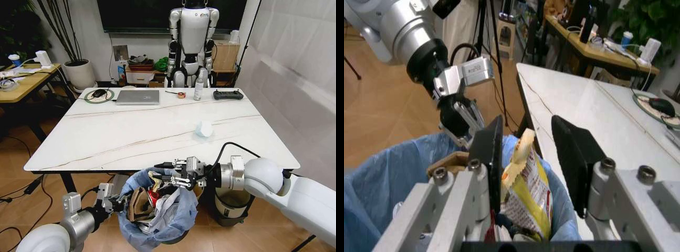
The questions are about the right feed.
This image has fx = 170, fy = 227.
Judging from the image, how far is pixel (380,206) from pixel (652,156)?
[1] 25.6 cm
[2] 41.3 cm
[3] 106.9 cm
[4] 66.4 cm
[4] 66.4 cm
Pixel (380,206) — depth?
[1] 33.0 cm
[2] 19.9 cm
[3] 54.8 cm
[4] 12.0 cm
[2] 19.9 cm
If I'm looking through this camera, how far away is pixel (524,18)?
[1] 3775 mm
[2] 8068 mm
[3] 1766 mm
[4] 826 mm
[1] 3775 mm
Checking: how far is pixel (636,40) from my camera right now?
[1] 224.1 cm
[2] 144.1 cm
[1] 224.1 cm
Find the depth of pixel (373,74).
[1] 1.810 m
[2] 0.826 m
[1] 1.810 m
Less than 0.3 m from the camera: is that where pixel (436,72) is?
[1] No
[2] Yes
[2] Yes
